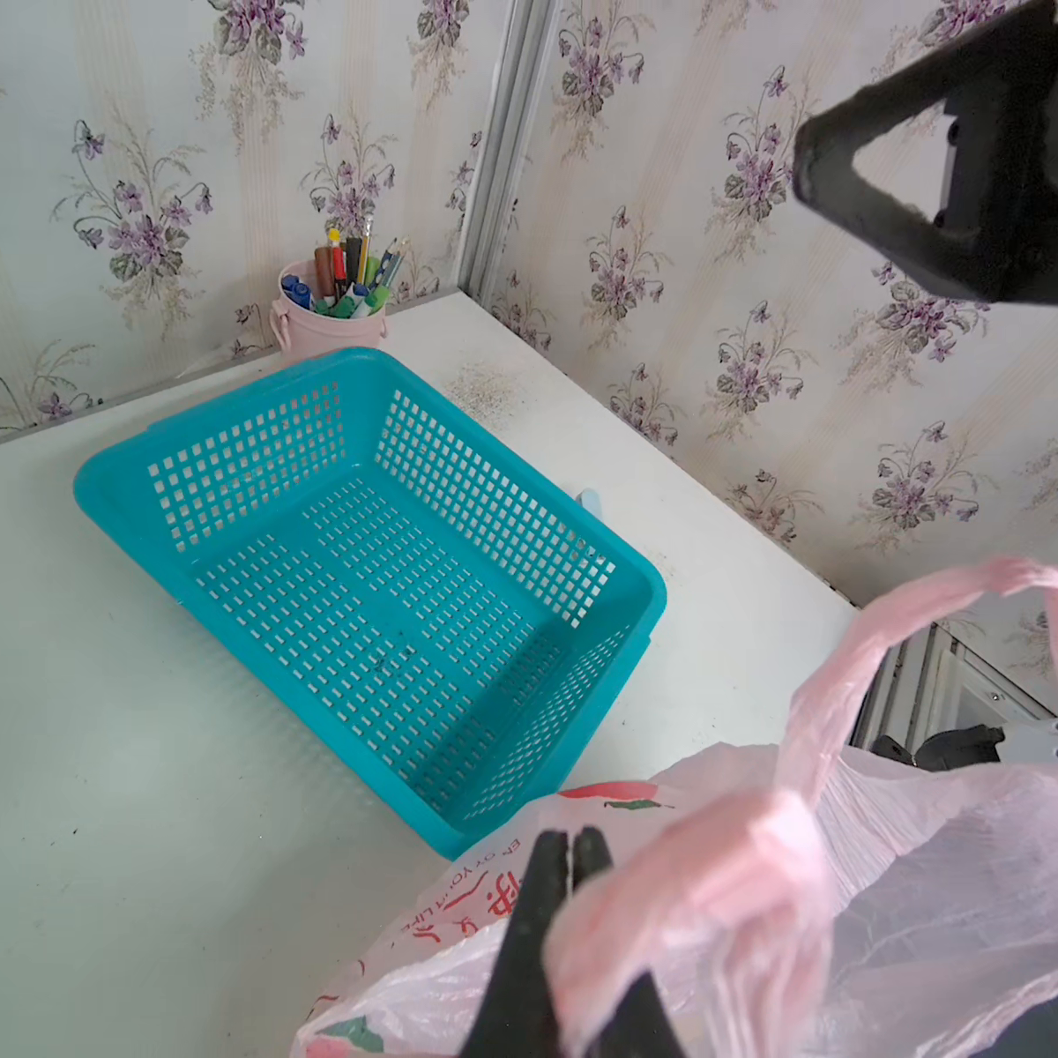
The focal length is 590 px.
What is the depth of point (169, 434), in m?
0.408
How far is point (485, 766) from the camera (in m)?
0.448
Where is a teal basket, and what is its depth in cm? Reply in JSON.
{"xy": [420, 592], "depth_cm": 52.0}
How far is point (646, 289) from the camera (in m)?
0.778
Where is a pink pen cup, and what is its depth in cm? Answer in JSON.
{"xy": [309, 336], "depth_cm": 53.8}
